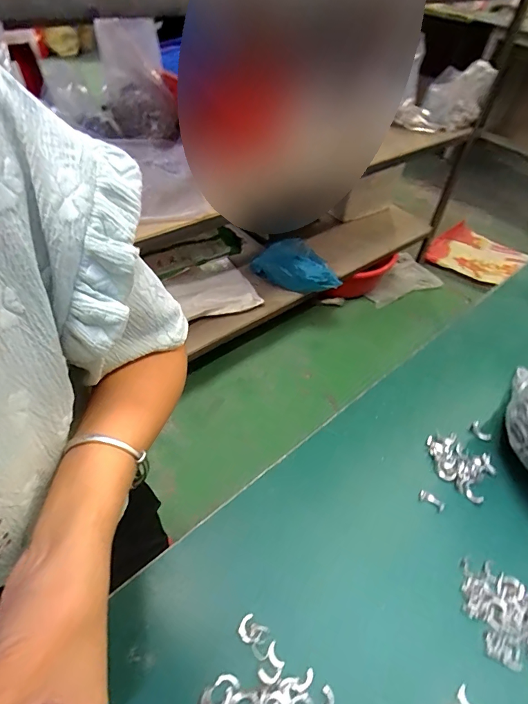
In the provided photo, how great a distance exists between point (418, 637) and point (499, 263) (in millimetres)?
1788

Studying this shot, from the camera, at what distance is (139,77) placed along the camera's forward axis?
104.3 centimetres

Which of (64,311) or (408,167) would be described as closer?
(64,311)

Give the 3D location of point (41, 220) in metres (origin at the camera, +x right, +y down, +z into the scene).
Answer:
(-0.107, -0.063, 0.187)

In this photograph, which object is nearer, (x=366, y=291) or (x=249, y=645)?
(x=249, y=645)

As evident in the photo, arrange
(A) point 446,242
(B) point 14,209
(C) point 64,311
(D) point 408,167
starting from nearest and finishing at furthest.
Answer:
(B) point 14,209 < (C) point 64,311 < (A) point 446,242 < (D) point 408,167

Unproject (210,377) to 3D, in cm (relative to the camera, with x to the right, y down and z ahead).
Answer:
(-18.2, 8.8, 132.6)

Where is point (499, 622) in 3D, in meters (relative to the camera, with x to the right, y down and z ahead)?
(0.162, 0.187, 0.270)

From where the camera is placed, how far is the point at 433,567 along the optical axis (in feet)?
0.964

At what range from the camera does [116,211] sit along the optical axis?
0.213 meters

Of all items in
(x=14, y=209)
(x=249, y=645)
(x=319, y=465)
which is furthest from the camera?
(x=319, y=465)

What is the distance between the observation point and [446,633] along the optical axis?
0.266 metres

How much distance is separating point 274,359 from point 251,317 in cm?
21.7

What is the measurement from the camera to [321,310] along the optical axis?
1.519 metres

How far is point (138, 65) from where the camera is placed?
1029 millimetres

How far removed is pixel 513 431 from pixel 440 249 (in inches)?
65.13

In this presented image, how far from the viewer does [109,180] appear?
0.680ft

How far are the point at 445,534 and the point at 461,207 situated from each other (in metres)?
2.084

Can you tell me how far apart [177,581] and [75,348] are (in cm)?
17.2

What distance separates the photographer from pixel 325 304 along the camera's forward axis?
5.027 feet

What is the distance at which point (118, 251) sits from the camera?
20.7 cm

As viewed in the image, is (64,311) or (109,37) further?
(109,37)

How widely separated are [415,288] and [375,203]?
38.0 cm
